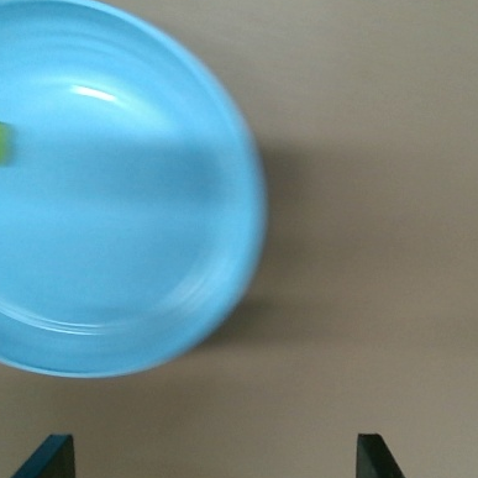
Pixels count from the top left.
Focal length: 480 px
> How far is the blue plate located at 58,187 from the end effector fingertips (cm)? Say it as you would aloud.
seventeen centimetres
